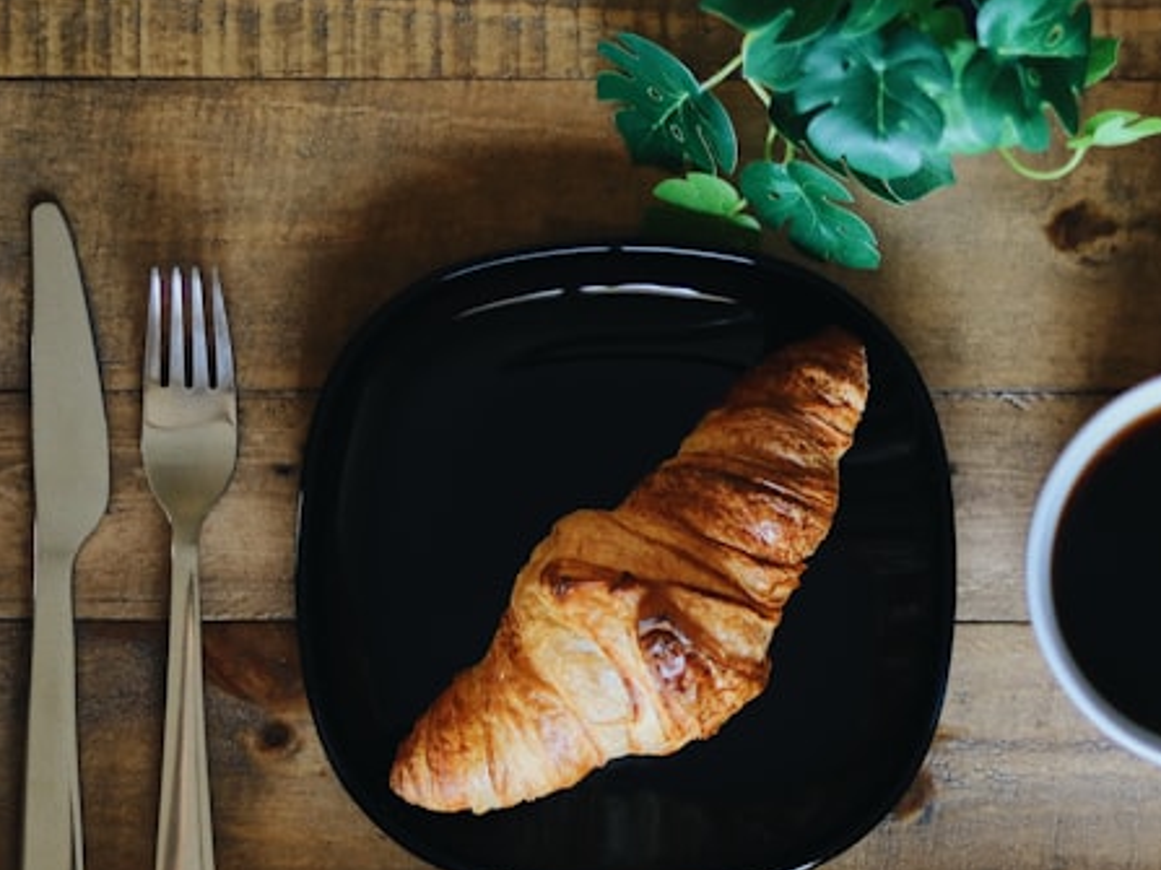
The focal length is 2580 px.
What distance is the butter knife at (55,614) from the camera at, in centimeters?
69.5 cm, roughly.
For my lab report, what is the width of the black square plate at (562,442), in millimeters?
That'd be about 193 mm.
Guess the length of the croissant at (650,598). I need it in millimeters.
163 mm or so.
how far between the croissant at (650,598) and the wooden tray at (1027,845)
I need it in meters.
Roughly 0.132 m in a straight line.
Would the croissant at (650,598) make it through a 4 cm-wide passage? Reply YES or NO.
NO
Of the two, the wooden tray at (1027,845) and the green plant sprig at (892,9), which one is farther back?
The wooden tray is the more distant one.
